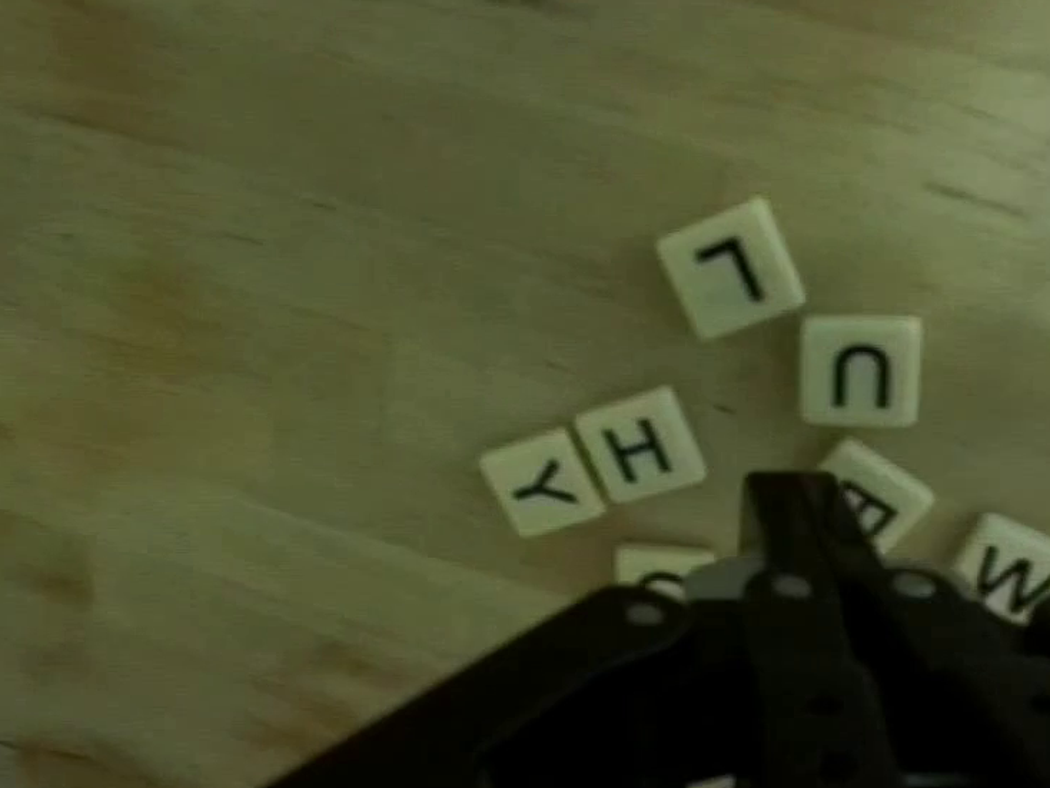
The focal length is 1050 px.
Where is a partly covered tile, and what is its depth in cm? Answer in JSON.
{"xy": [880, 489], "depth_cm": 17.8}
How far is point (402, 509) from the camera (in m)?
0.204
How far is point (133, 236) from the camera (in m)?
0.188
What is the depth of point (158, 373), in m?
0.201
